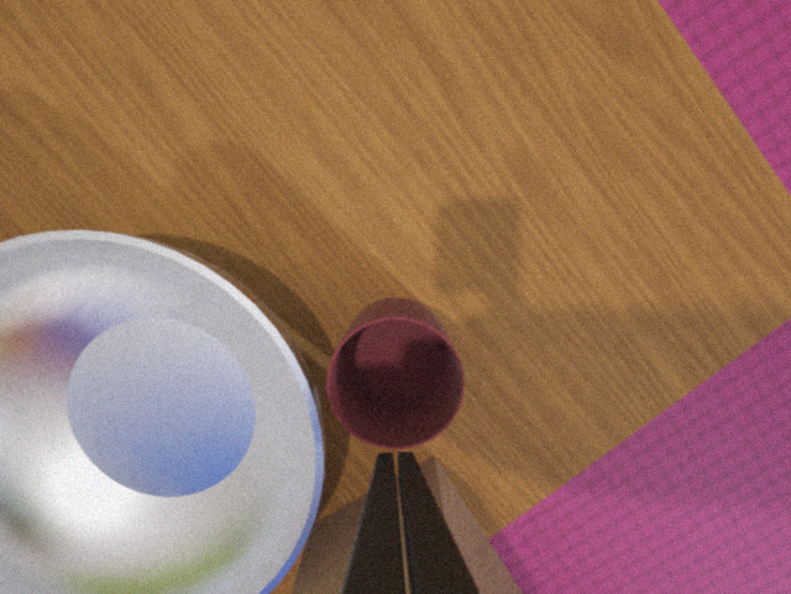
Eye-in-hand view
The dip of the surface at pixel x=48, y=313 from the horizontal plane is 33°.
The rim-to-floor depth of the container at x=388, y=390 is 4.8 cm.
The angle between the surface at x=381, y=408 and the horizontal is 89°.
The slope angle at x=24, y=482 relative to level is 36°.
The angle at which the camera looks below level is 81°.
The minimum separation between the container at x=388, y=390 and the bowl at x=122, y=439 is 0.7 cm.
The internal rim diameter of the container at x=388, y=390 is 5.2 cm.
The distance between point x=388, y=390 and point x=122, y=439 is 14.5 cm.
